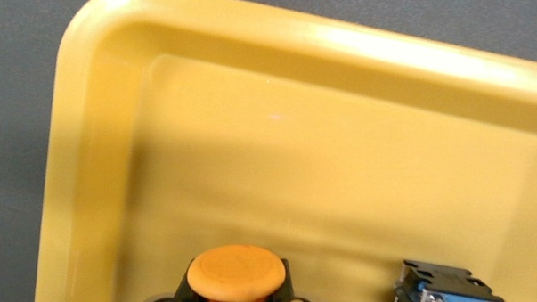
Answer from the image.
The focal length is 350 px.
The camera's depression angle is 82 deg.
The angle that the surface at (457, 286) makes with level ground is 88 deg.
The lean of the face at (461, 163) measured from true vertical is 90 deg.
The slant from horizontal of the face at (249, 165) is 1 deg.
